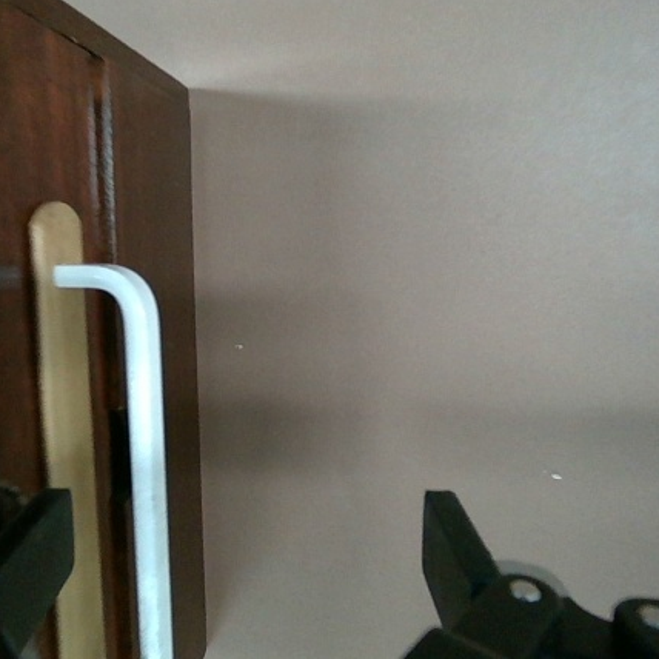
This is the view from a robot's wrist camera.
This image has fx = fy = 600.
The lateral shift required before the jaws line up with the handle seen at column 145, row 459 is 1.4 inches left.
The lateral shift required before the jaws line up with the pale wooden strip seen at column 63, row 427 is 2.5 inches left.
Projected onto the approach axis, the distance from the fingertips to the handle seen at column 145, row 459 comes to 1.4 inches.
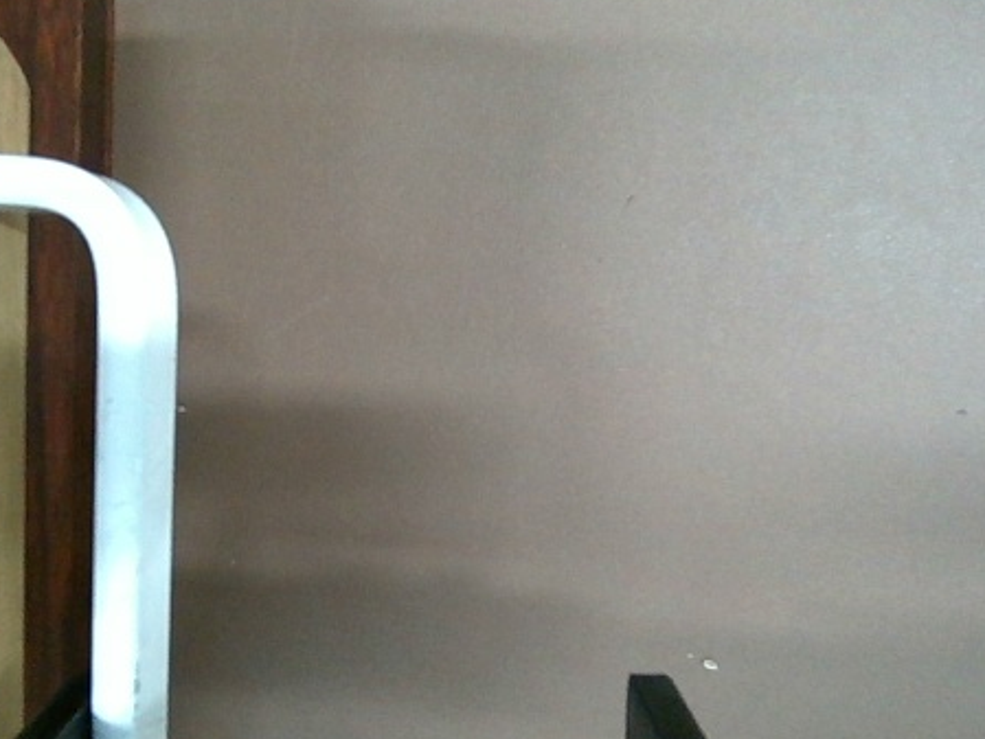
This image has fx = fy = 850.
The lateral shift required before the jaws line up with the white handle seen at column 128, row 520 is 1.3 inches left.
